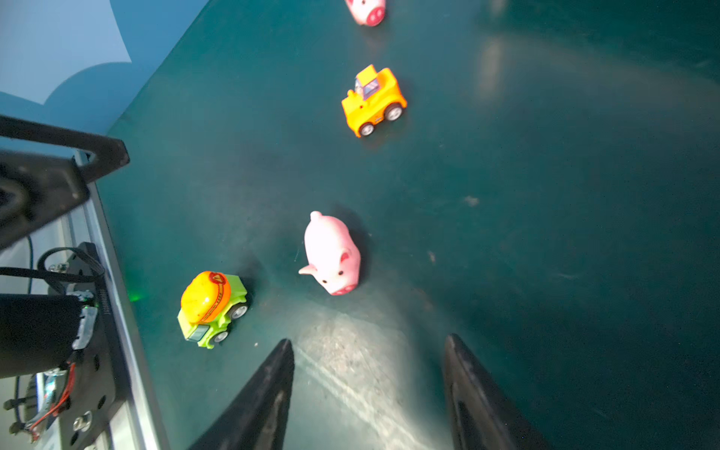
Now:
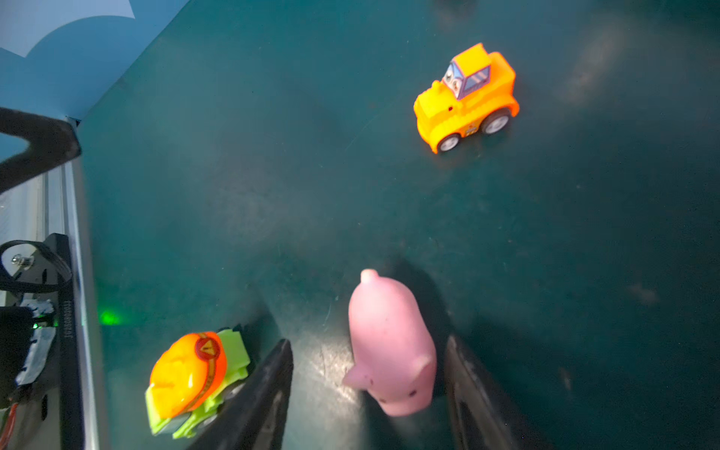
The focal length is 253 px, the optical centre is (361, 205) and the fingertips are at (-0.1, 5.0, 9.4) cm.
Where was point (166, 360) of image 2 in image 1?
[191, 288]
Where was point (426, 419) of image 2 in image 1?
[358, 296]
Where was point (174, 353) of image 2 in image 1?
[195, 282]
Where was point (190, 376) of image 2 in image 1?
[207, 295]
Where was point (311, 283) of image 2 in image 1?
[285, 237]
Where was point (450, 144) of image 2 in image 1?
[368, 130]
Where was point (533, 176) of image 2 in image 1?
[417, 143]
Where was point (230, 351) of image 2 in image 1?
[232, 284]
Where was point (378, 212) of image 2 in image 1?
[325, 181]
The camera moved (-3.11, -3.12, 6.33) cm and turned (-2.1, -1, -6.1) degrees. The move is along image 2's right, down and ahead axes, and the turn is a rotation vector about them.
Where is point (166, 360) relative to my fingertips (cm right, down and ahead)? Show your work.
In image 1: (191, 288)
Lens distortion: small
Without the rotation = (191, 288) rotated by (2.1, 1, 6.1) degrees = (192, 259)
Shift in y = 259 - 360 = -101 px
Pixels from centre = 259 - 205 = 54 px
Depth = (focal length × move down - pixels from centre × move ahead) / shift = (253 × (-3.12) - 54 × 6.33) / (-101) = (-789.36 - 341.82) / (-101) = -1131.18 / (-101) = 11.2 cm
Right of the camera ≈ -8.7 cm
Down from the camera ≈ 6.5 cm
Offset = (right, down, depth) - fingertips = (-8.7, 6.5, 11.2) - (-0.1, 5.0, 9.4) = (-8.6, 1.5, 1.8) cm
Is that point where the fingertips would close? no
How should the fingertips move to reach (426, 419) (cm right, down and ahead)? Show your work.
In image 1: (358, 296)
Lens distortion: small
Without the rotation = (358, 296) rotated by (2.1, 1, 6.1) degrees = (353, 285)
Shift in y = 285 - 419 = -134 px
Pixels from centre = 285 - 205 = 80 px
Depth = (focal length × move down - pixels from centre × move ahead) / shift = (253 × (-3.12) - 80 × 6.33) / (-134) = (-789.36 - 506.4) / (-134) = -1295.76 / (-134) = 9.7 cm
Right of the camera ≈ 2.5 cm
Down from the camera ≈ 7.7 cm
Offset = (right, down, depth) - fingertips = (2.5, 7.7, 9.7) - (-0.1, 5.0, 9.4) = (2.6, 2.7, 0.3) cm
Is that point where the fingertips would close? no
